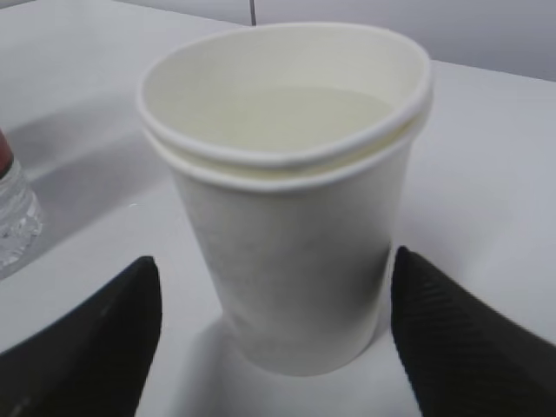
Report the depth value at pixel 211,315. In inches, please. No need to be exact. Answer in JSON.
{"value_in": 6}

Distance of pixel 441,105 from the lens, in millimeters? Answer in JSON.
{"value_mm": 262}

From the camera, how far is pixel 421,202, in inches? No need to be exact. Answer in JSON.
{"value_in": 7}

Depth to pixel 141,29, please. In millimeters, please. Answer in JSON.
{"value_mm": 481}

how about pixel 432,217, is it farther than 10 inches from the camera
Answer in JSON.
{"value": false}

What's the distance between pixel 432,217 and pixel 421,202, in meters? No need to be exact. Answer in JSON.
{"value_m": 0.01}

